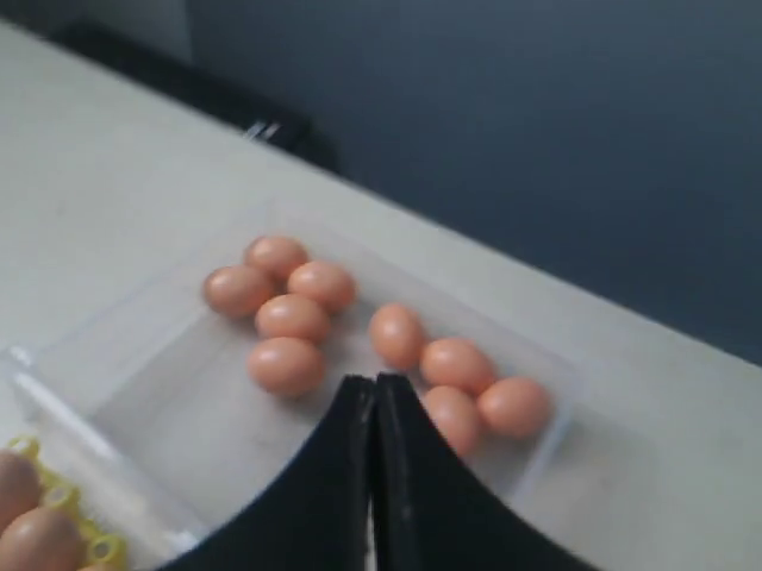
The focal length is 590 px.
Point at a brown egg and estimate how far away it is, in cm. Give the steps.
Location: (517, 405)
Opposite edges: (494, 430), (539, 384)
Size in the image = √((539 - 494)² + (430 - 384)²) = 64 px
True size ≈ 4.8 cm
Distance = focal length × true size / size in the image = 590 × 4.8 / 64 = 44.2 cm
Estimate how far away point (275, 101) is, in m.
1.10
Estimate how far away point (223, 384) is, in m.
0.46
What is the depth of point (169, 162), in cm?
62.9
